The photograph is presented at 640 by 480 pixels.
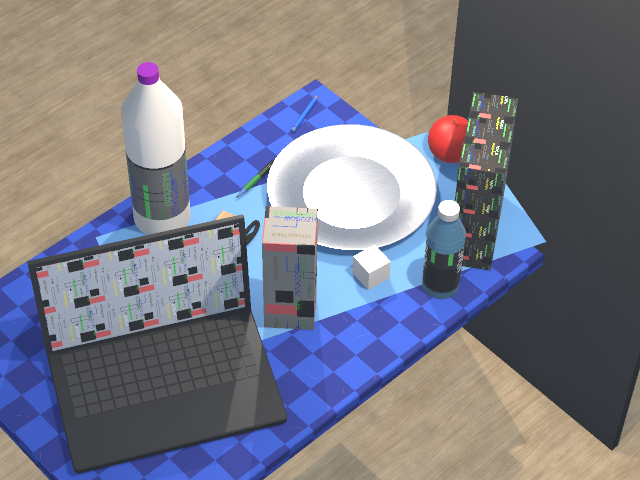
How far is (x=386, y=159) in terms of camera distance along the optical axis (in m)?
2.509

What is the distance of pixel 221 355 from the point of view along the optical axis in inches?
88.59

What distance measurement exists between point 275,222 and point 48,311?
34.0 cm

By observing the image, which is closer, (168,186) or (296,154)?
(168,186)

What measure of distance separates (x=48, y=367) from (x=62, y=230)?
4.594 feet

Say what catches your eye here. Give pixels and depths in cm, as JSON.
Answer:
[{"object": "laptop", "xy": [154, 343], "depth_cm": 226.4}, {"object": "pen", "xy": [256, 178], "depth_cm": 247.7}]

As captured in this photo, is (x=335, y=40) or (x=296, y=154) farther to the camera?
(x=335, y=40)

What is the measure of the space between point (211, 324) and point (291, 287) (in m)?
0.144

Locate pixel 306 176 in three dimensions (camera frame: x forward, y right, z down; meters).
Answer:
(2.487, -0.021, -0.100)

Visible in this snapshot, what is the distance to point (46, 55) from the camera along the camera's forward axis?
3.996m

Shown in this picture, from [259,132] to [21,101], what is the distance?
148.8 centimetres

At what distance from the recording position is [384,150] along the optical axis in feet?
8.258

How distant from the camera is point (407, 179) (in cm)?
248.0

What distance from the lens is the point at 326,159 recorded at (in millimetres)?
2511

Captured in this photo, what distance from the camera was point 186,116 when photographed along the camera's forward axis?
12.668 ft

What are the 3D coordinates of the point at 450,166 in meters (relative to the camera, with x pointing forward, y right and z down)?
(2.511, 0.208, -0.117)

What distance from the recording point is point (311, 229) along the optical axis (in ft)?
7.116

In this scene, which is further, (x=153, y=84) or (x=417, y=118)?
(x=417, y=118)
